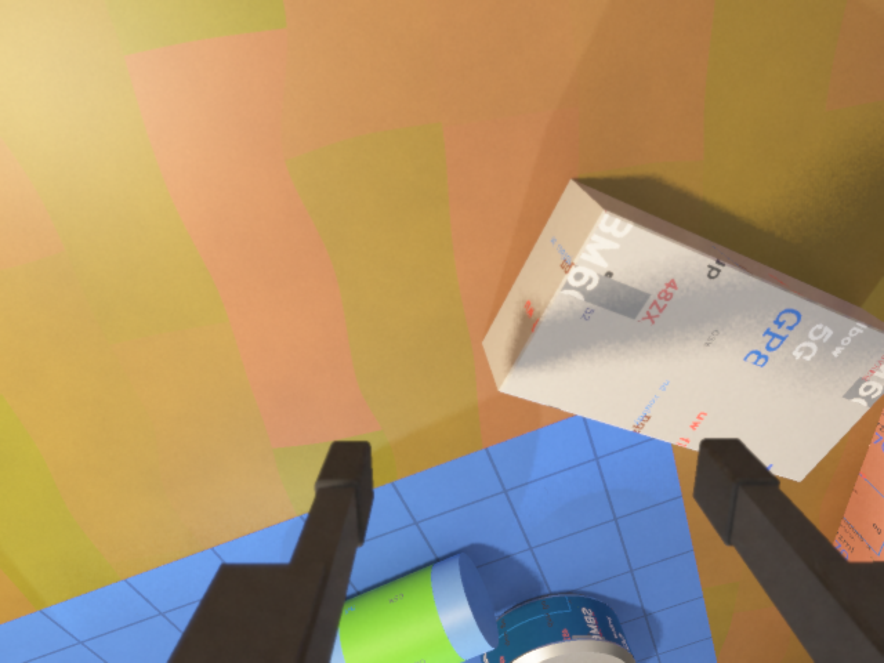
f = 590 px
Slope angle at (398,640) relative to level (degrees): 46°
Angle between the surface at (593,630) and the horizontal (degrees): 90°
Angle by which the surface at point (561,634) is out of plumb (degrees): 1°
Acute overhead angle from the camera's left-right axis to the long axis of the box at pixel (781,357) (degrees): 24°
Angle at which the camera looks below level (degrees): 59°
